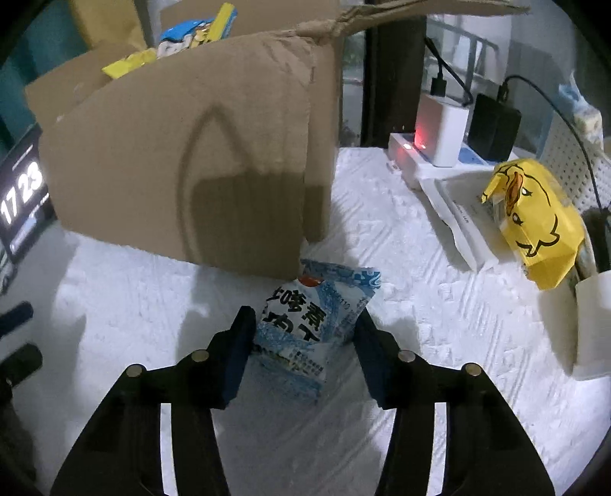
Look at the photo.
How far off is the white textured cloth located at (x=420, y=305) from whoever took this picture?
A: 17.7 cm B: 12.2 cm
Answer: B
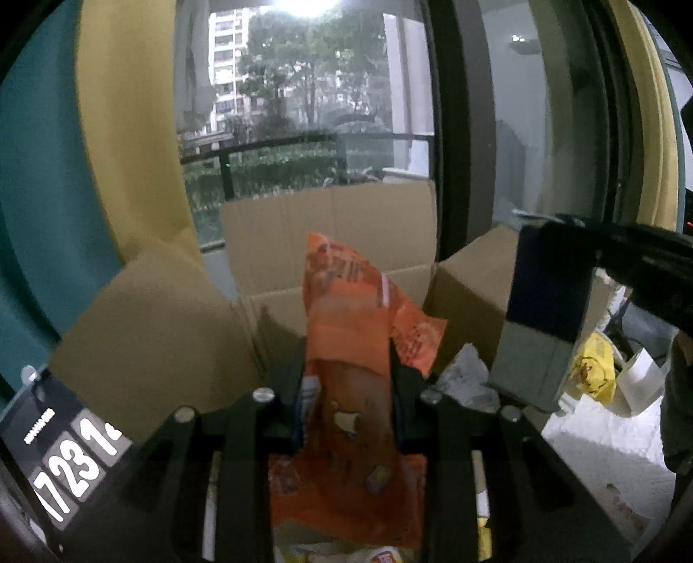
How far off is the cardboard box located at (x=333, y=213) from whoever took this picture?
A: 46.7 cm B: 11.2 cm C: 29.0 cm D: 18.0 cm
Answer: C
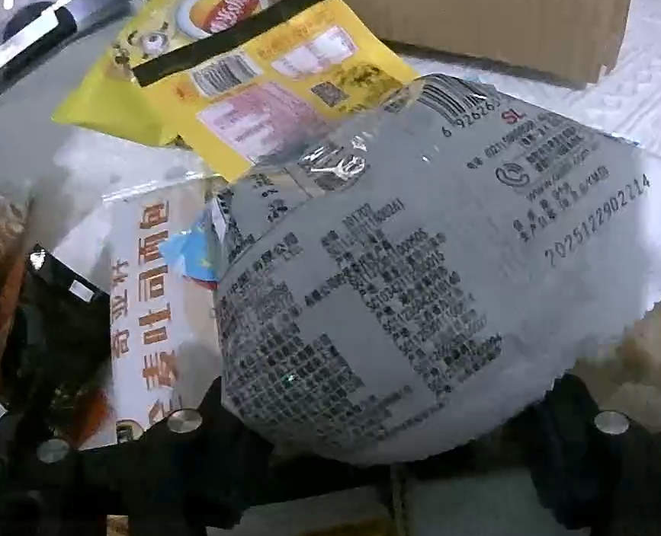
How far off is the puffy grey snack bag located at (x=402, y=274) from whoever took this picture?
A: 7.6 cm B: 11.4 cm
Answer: A
